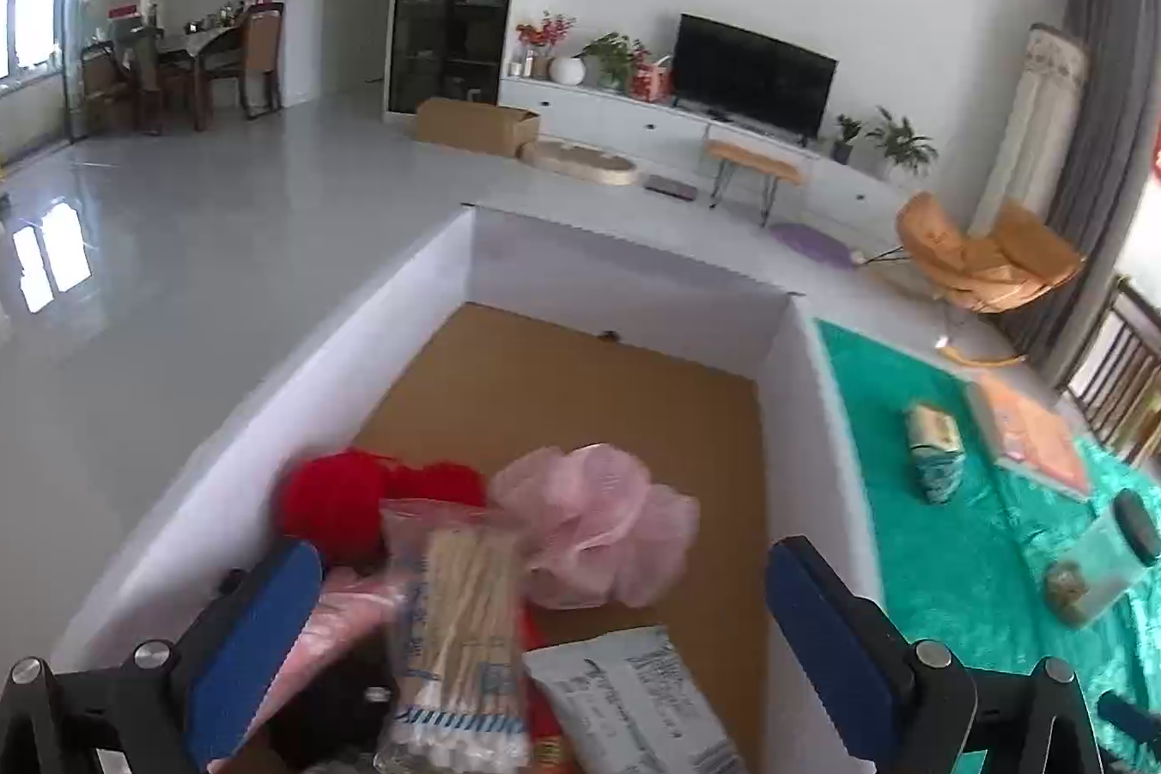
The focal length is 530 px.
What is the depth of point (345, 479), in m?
0.255
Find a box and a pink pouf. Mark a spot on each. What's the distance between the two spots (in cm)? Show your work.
Box: at (618, 271), depth ≈ 44.4 cm
Pink pouf: at (601, 528), depth ≈ 24.1 cm
Difference across the image ≈ 17.0 cm
Depth difference = 44.4 - 24.1 = 20.3 cm
Straight-line distance = sqrt(difference across the image^2 + depth difference^2) = sqrt(17.0^2 + 20.3^2) = 26.5 cm
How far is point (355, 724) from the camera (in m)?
0.167
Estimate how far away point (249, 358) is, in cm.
125.6
